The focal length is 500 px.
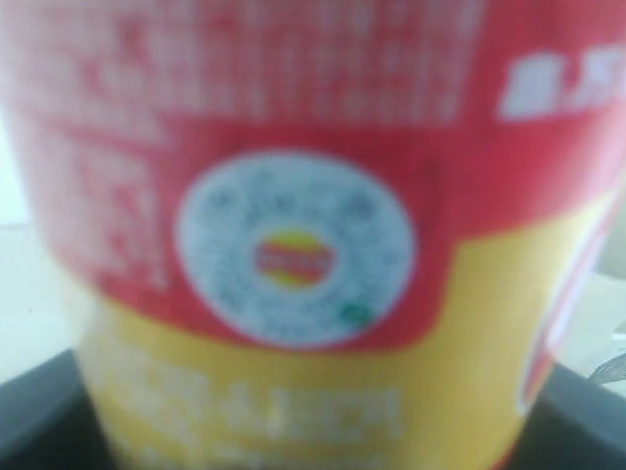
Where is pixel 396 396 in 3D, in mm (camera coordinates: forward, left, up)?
(61, -10, -19)

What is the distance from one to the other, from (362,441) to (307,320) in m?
0.015

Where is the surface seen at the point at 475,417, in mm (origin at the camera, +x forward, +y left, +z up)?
(64, -20, -23)

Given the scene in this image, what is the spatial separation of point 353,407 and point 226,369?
0.016 m

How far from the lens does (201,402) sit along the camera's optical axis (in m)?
0.063

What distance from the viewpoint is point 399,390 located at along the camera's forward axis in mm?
61

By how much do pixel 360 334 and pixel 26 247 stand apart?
49.0 cm

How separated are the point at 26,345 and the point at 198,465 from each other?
402 mm

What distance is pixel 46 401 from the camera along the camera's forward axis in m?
0.070

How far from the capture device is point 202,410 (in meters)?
0.063

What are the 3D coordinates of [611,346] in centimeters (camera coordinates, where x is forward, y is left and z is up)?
(31.2, -18.3, -6.8)

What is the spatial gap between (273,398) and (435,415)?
0.021 m

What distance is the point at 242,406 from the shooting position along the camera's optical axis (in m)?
0.062

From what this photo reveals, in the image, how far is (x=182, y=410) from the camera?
2.52 inches

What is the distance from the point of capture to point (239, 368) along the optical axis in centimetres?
6.1

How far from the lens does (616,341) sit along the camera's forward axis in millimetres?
308

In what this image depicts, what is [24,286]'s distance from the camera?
43.1cm
